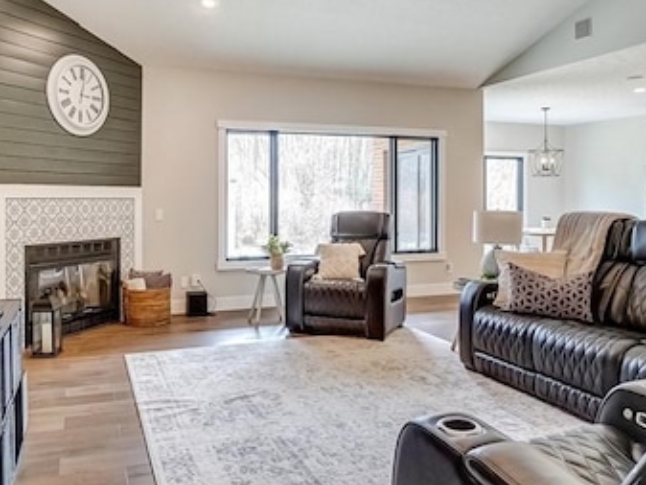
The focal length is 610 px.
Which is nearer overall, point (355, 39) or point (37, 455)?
point (37, 455)

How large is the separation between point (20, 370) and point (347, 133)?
5.06 metres

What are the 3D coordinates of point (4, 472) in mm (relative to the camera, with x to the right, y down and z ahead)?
(-1242, 898, 2373)

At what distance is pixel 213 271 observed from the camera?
6.75 m

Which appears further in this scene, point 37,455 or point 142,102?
point 142,102

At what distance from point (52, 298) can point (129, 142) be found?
5.79ft

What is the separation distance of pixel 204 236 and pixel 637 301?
4.39 m

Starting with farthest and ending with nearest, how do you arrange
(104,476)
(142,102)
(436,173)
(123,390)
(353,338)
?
(436,173)
(142,102)
(353,338)
(123,390)
(104,476)

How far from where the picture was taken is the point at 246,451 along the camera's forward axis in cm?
296

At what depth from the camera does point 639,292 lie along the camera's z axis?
369 centimetres

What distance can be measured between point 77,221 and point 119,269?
0.73m

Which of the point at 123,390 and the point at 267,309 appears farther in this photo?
the point at 267,309

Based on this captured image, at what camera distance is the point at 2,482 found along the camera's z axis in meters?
2.33

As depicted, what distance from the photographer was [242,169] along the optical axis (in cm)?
694

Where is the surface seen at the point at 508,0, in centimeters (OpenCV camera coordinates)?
(171, -222, 572)

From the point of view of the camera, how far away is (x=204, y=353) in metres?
4.81

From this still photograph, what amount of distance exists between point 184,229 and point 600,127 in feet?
24.4

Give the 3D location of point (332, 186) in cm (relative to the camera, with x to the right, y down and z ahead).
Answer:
(11, -67, 743)

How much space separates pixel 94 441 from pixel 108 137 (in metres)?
3.68

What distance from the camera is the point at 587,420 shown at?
3336 millimetres

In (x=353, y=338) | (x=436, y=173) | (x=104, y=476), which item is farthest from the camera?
(x=436, y=173)

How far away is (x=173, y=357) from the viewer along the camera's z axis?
15.4ft

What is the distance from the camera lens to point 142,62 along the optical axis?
6.37 m
